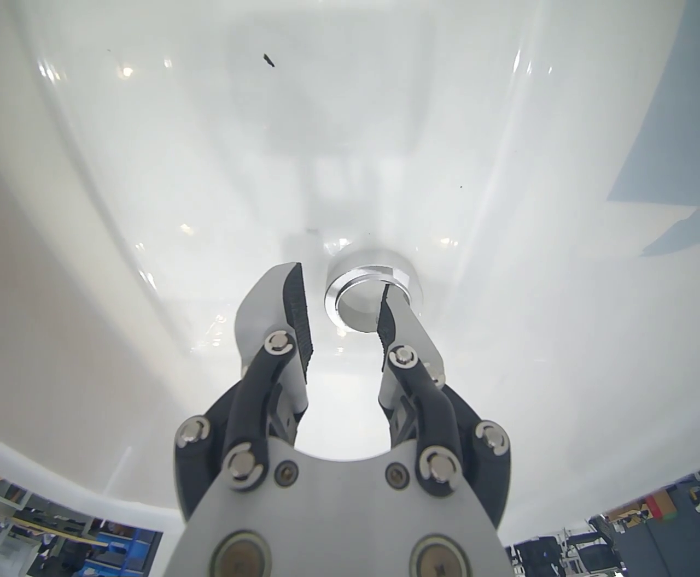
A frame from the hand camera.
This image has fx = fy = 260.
what is the distance from camera to the point at (136, 535) minus the distance to the point at (429, 306)
In centimeters, please. A rough figure will do.
327 centimeters

depth of the point at (198, 73)
In centimeters, please. A rough figure will do.
9 centimeters

Which one is farther, camera-wise: the point at (306, 200) or the point at (324, 58)?
the point at (306, 200)

distance camera the point at (267, 87)
In centimeters, please. A rough figure will do.
9 centimeters

What depth does the camera see the point at (132, 46) at, in centimeters? A rough figure will do.
8 centimeters

